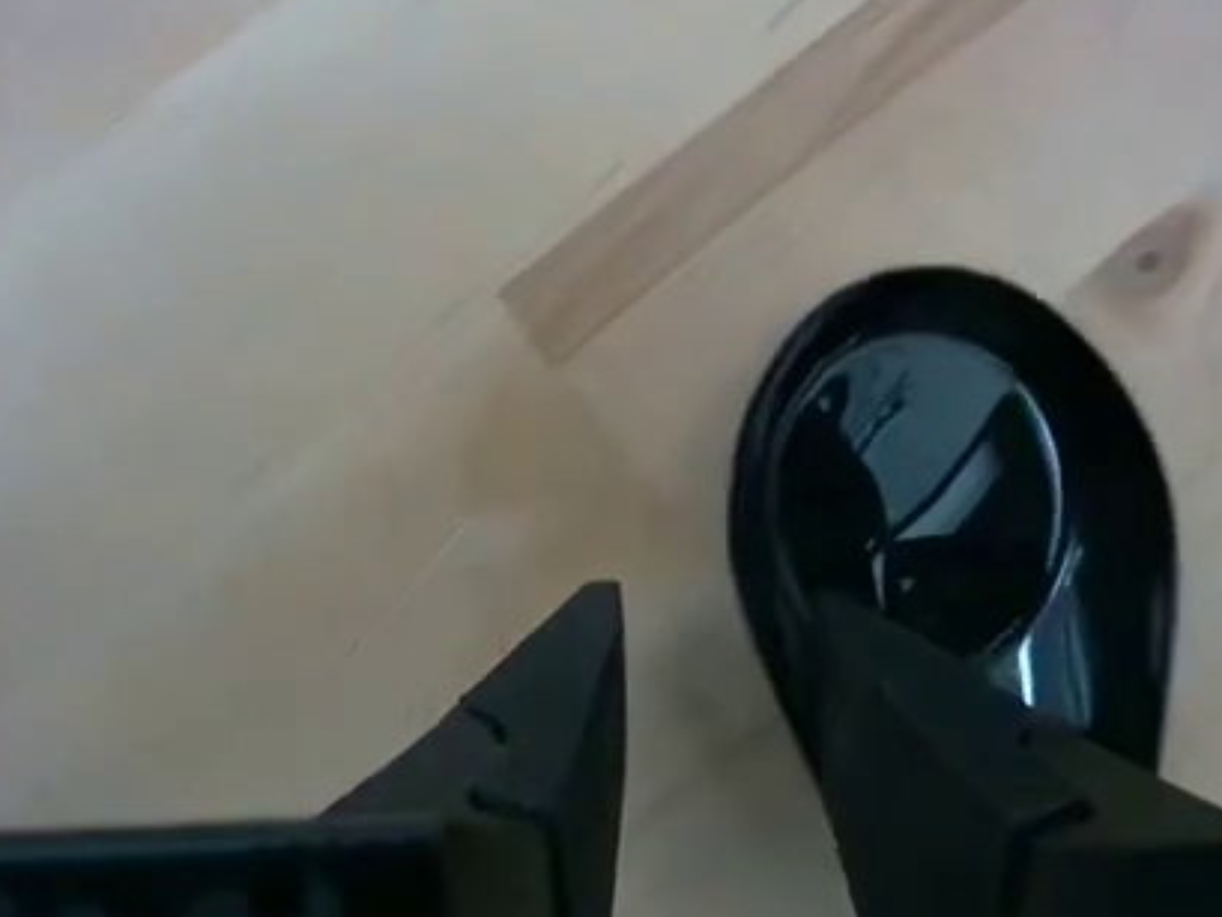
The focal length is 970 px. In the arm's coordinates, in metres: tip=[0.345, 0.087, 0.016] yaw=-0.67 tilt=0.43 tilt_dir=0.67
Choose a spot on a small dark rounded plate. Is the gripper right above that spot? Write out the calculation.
Small dark rounded plate: pixel (945, 482)
Going straight down, the gripper lands at: (714, 624)
Error right in the image ≈ 0.027 m
Error up in the image ≈ 0.018 m
Image right, in the arm's axes = (cos(yaw), sin(yaw)) = (cos(-0.67), sin(-0.67)) = (0.784, -0.621)
Image up, in the arm's axes = (-sin(yaw), cos(yaw)) = (0.621, 0.784)
Move = error right · image right + error up · image up = 0.027 · (0.784, -0.621) + 0.018 · (0.621, 0.784) = (0.032, -0.003) m
Target = tip + move = (0.345, 0.087) + (0.032, -0.003) = (0.377, 0.084) m
Distance to move = √(0.032² + (-0.003)²) = 0.032 m
Lined up (within 0.02 m)? 0.032 ≥ 0.02, so no
